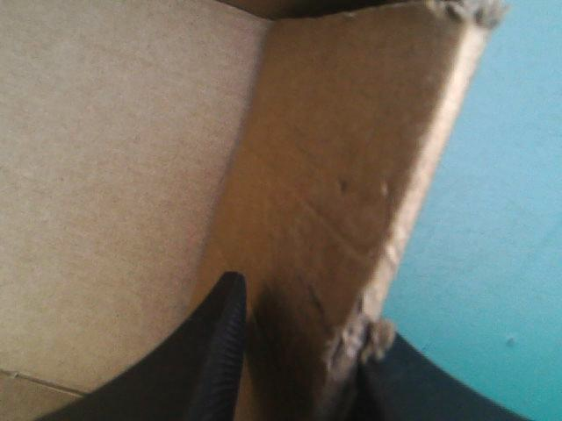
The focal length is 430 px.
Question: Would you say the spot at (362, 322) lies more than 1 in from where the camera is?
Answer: yes

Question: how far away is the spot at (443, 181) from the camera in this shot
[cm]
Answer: It's about 17.8 cm away.

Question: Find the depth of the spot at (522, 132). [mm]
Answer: Depth: 174 mm.

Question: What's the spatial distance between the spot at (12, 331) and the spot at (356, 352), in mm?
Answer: Approximately 168 mm.

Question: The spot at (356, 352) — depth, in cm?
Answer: Its depth is about 8.1 cm.

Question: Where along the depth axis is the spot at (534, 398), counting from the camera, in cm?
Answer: Its depth is about 19.6 cm.

